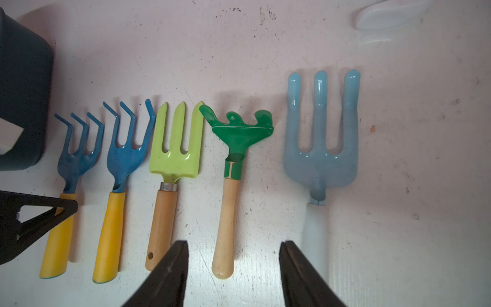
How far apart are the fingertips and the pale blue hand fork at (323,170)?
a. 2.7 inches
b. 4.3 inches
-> b
